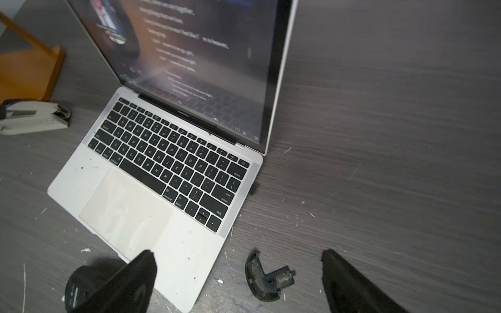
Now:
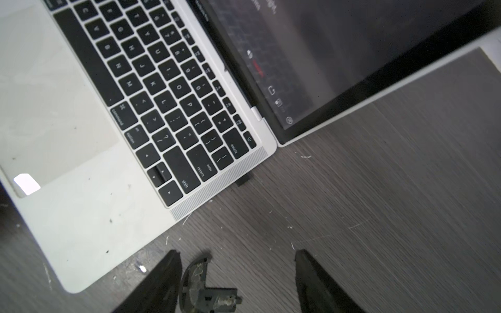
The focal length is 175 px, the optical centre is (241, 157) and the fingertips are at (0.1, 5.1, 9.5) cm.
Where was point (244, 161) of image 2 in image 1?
[247, 178]
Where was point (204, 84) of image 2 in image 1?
[202, 149]
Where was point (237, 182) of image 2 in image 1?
[249, 194]
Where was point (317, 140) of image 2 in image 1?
[289, 135]
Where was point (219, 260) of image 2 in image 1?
[265, 251]
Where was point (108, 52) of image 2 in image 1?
[149, 167]
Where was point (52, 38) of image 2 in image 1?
[123, 178]
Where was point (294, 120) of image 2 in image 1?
[258, 135]
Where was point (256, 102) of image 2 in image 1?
[236, 140]
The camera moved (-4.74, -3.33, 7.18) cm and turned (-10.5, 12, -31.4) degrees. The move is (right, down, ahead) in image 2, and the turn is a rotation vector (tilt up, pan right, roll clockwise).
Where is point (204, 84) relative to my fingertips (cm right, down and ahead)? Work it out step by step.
In image 1: (202, 149)
Lens distortion: small
With the camera's turn undone = (202, 149) rotated by (10.5, -12, 31.4) degrees = (181, 84)
Shift in x = 181 - 204 = -23 px
Pixels from centre = 181 - 241 = -60 px
Depth = (focal length · move right - pixels from centre · move ahead) / shift = (175 · (-4.74) - (-60) · 7.18) / (-23) = (-829.5 - (-430.8)) / (-23) = -398.7 / (-23) = 17.3 cm
Right of the camera ≈ -3.6 cm
Down from the camera ≈ -6.8 cm
Offset = (right, down, depth) - fingertips = (-3.6, -6.8, 17.3) - (0.1, 5.1, 9.5) = (-3.7, -11.9, 7.8) cm
Between the fingers? no
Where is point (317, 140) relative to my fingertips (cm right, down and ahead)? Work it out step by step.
In image 1: (289, 135)
Lens distortion: small
With the camera's turn undone = (289, 135) rotated by (10.5, -12, 31.4) degrees = (266, 123)
Shift in x = 266 - 317 = -51 px
Pixels from centre = 266 - 241 = 25 px
Depth = (focal length · move right - pixels from centre · move ahead) / shift = (175 · (-4.74) - 25 · 7.18) / (-51) = (-829.5 - 179.5) / (-51) = -1009 / (-51) = 19.8 cm
Right of the camera = (x - centre x) · depth / focal length = (317 - 241) · 19.8 / 175 = 8.6 cm
Down from the camera = (y - centre y) · depth / focal length = (140 - 157) · 19.8 / 175 = -1.9 cm
Offset = (right, down, depth) - fingertips = (8.6, -1.9, 19.8) - (0.1, 5.1, 9.5) = (8.5, -7.0, 10.3) cm
Between the fingers? no
